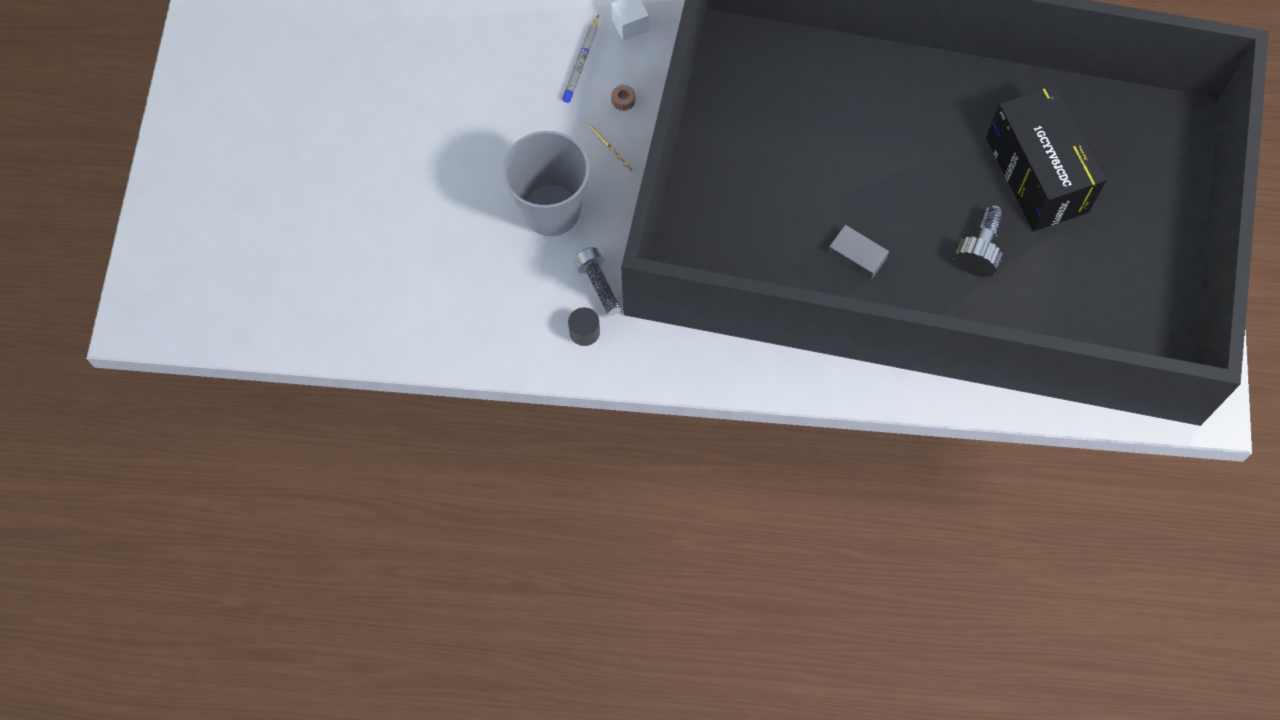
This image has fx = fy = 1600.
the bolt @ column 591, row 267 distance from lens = 1.67 m.
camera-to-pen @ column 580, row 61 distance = 1.78 m.
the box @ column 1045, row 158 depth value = 1.65 m.
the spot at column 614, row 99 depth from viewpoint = 1.76 m.
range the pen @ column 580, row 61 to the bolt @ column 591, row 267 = 0.26 m.
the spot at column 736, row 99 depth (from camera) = 1.77 m.
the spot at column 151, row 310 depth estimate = 1.68 m.
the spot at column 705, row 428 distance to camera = 2.49 m.
